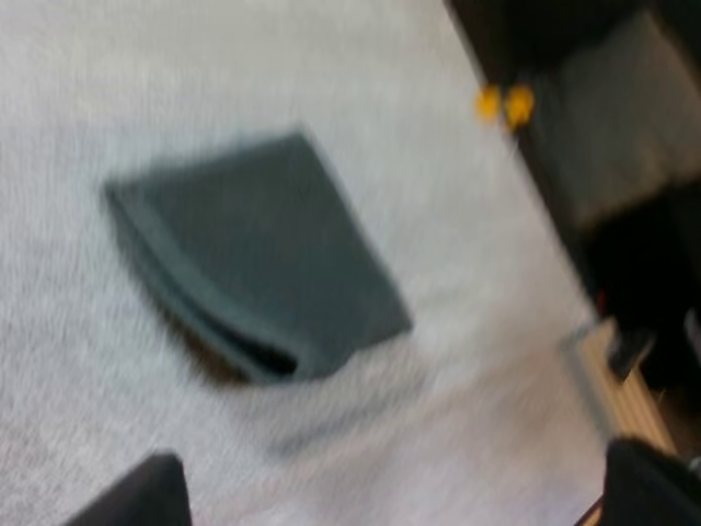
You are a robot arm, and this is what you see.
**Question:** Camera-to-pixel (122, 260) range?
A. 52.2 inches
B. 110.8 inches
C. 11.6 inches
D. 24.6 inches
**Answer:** C.

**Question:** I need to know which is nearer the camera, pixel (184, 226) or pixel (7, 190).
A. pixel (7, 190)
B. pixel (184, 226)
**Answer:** A.

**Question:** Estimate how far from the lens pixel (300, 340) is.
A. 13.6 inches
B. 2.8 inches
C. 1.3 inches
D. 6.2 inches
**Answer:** A.

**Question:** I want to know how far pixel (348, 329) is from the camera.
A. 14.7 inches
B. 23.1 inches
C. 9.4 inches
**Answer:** A.

